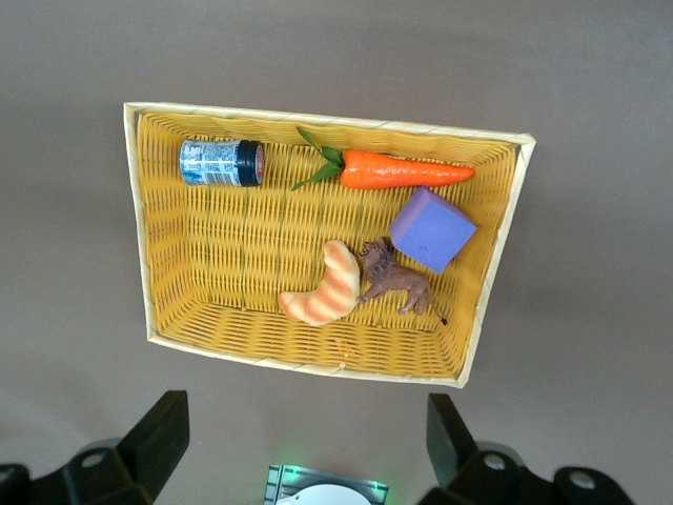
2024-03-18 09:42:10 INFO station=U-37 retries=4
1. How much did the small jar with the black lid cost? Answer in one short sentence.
I can't tell the jar's price from the photo.
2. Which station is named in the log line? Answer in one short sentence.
The station is U-37.
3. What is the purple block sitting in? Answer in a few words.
A yellow wicker basket
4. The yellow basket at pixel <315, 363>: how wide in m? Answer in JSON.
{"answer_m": 0.382}
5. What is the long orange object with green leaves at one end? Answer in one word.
Carrot
